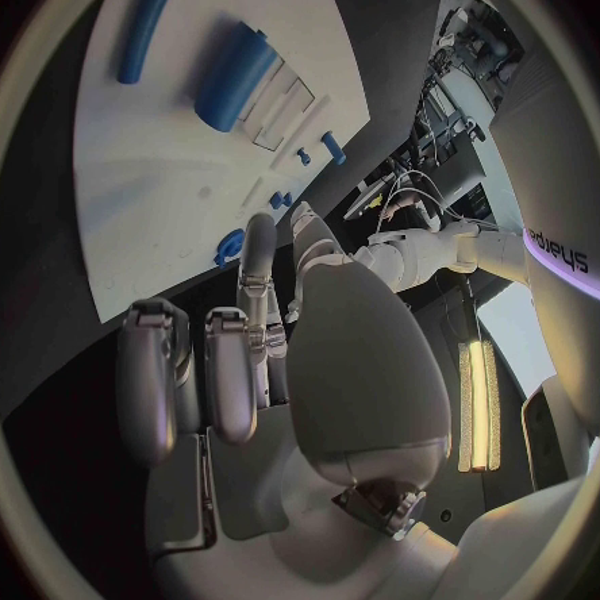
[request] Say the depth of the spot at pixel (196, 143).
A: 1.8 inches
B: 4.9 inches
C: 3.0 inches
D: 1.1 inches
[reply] B
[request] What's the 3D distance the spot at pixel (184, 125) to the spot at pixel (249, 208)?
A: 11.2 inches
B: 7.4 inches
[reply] B
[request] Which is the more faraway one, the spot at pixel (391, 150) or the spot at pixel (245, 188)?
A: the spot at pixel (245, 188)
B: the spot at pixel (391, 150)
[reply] B
